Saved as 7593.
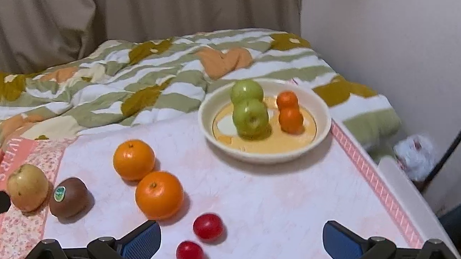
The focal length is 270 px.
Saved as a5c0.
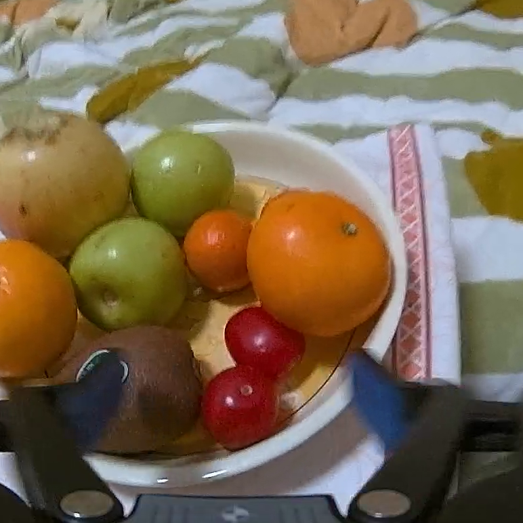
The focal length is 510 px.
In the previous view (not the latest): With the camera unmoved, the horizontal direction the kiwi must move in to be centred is right.
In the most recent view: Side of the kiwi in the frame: left.
